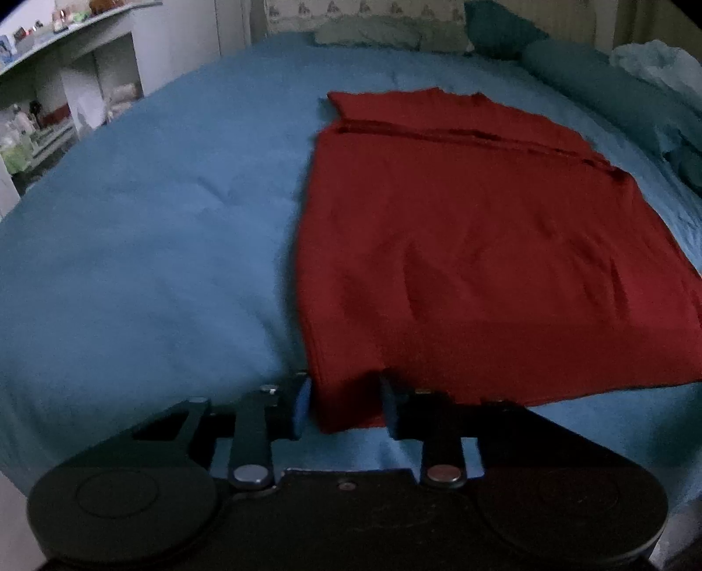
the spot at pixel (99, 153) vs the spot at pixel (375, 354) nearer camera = The spot at pixel (375, 354).
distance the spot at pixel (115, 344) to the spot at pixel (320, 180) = 20 cm.
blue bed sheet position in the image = (145, 245)
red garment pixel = (474, 245)
